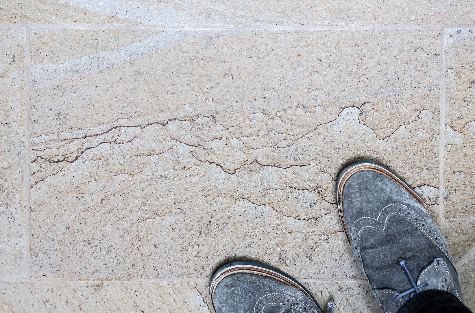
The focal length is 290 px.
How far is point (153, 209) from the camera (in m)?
0.38
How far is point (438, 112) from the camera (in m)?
0.36
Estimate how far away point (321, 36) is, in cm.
36.0
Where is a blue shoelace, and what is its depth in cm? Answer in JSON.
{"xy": [412, 282], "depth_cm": 34.9}
